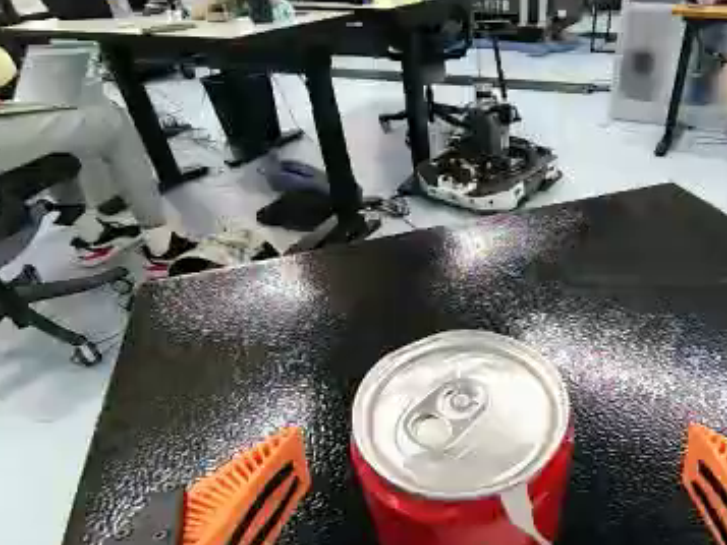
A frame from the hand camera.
Question: What depth does the camera see pixel (654, 531) at (m)? Digits only.
Answer: 0.16

Question: Depth reading at pixel (689, 88) (m)? Digits only.
Answer: 2.76

Question: What is the Euclidean distance between pixel (198, 511) and pixel (504, 163) (m)? Digits only.
Answer: 2.28

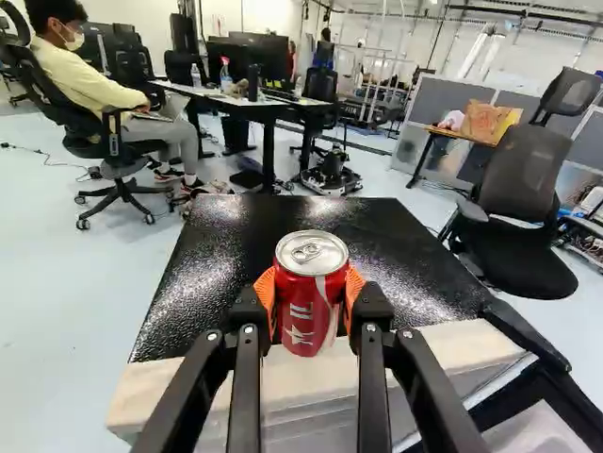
Question: What depth does the camera see pixel (445, 175) at (m)? Digits only.
Answer: 3.09

Question: Depth reading at pixel (313, 383) (m)? Digits only.
Answer: 0.21

Question: What is the Euclidean distance between the can at (312, 283) and pixel (387, 176) (m)? Digits only.
Answer: 3.30

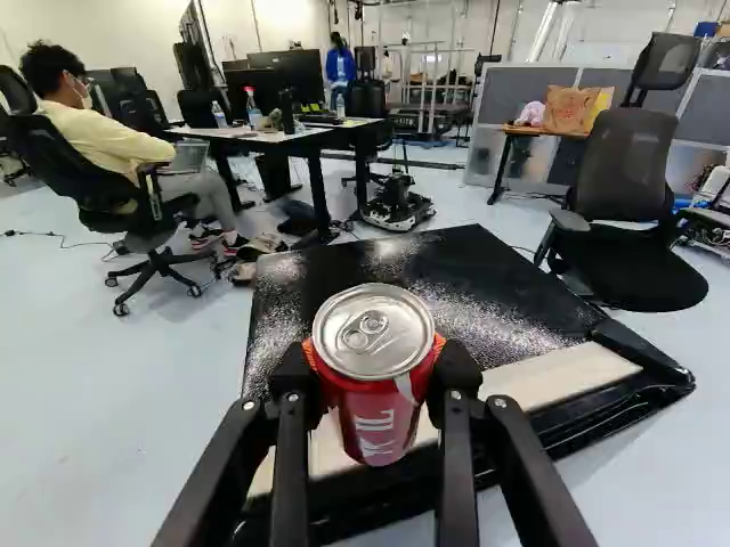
Question: What depth does the camera see the red can at (374, 394) at (m)? Digits only.
Answer: 0.13

Question: Depth reading at pixel (460, 242) (m)? Digits only.
Answer: 0.54

Question: What is the Euclidean distance between pixel (139, 250) and the red can at (374, 394) (m)? Digits only.
Answer: 1.99

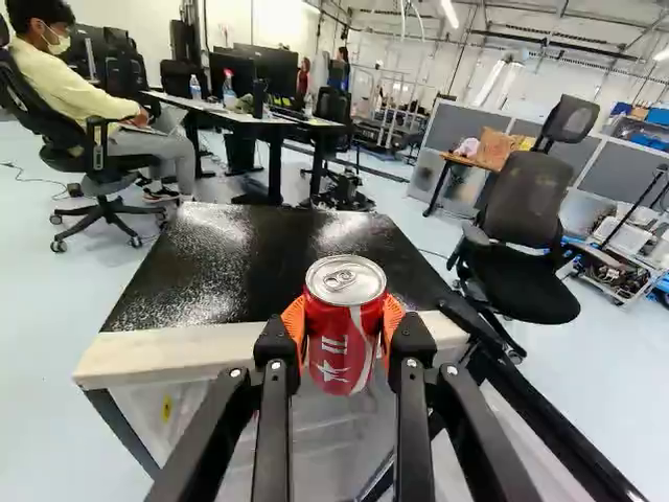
Question: What depth does the camera see pixel (579, 104) at (m)? Digits only.
Answer: 1.10

Question: Depth reading at pixel (152, 443) (m)? Digits only.
Answer: 0.29

Question: What is the Euclidean distance between the fridge at (252, 263) and pixel (497, 219) (m)? Digits only.
Answer: 1.32

